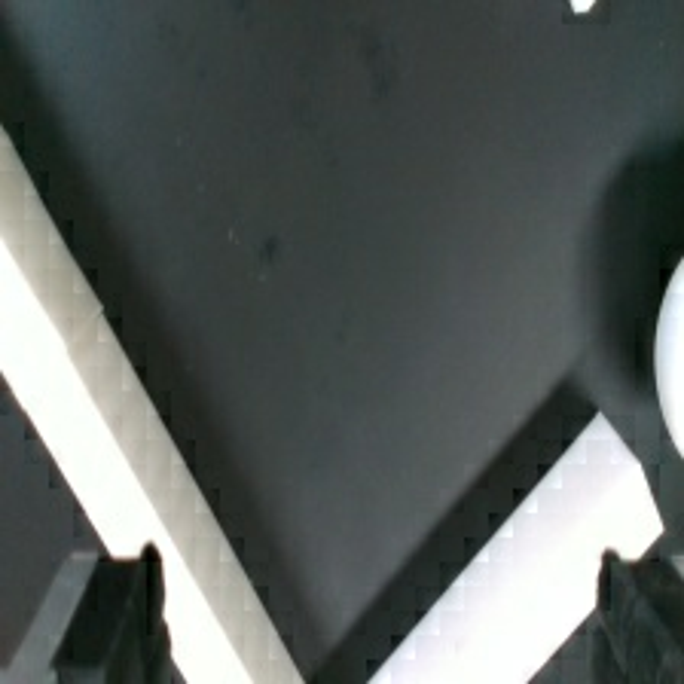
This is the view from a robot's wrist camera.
distance camera point [193, 398]
Don't use digits.
Answer: twenty-one centimetres
How much distance separates the camera from point [404, 392]? Don't use digits.
Answer: twenty-one centimetres
Say the depth of point [291, 477]. Don't use digits.
Answer: twenty-two centimetres
what is distance of point [239, 203] to the camera
Don't use digits.
Answer: nineteen centimetres
I'd like the distance from the camera to point [483, 499]. Don't use digits.
Answer: twenty-two centimetres
how far is it point [193, 398] to point [404, 392]
Don't use digits.
Answer: nine centimetres
Please compute the straight-line distance between point [487, 276] and point [239, 203]. Don't use digits.
Answer: ten centimetres
